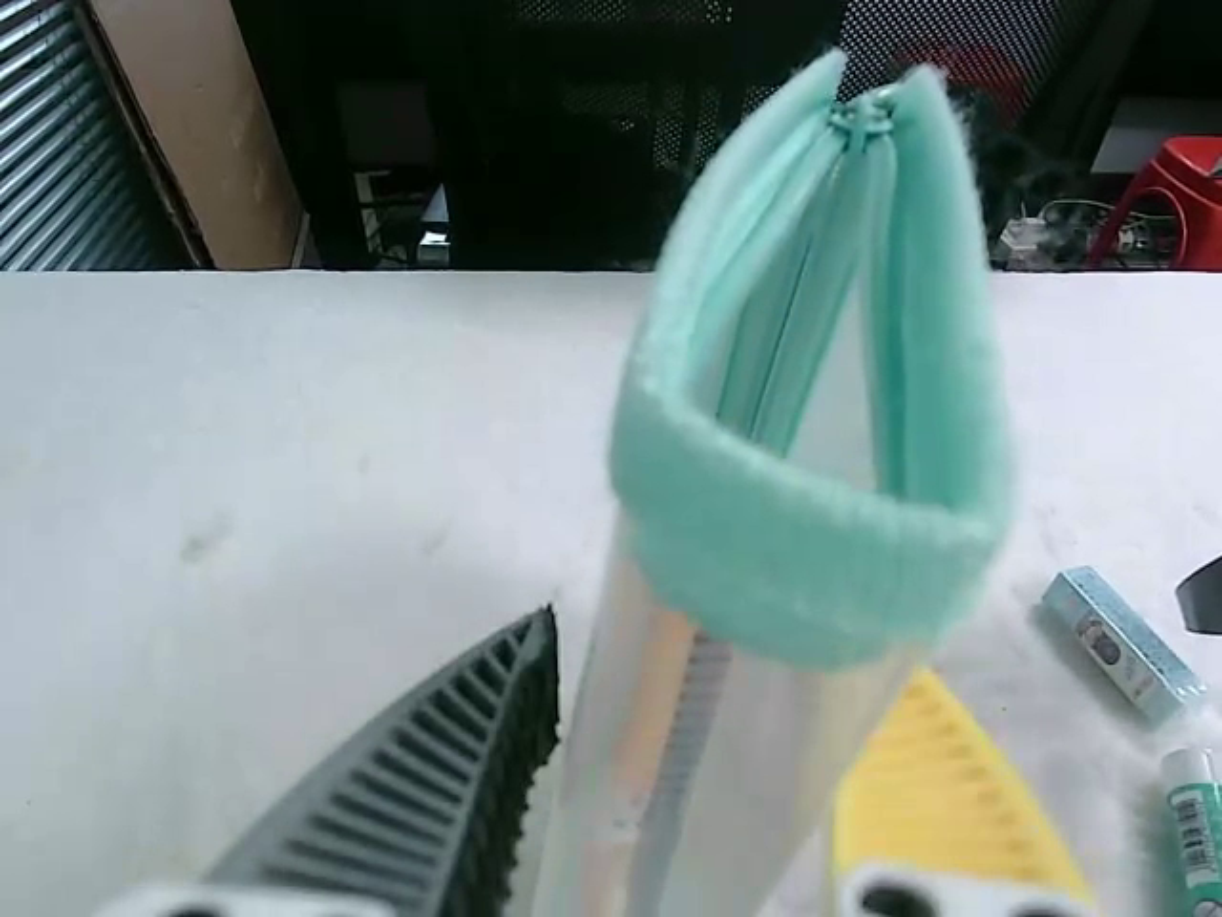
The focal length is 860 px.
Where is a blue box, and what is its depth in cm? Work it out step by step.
Pixel: (1125, 646)
Edges: (1098, 664), (1144, 621)
Size in pixels = sqrt((1144 - 1098)^2 + (664 - 621)^2) = 63 px
Physical size: about 2.1 cm
Depth = focal length * physical size / size in pixels = 860 * 2.1 / 63 = 28.7 cm
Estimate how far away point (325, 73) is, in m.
1.463
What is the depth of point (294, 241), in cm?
126.4
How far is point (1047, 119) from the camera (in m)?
0.576
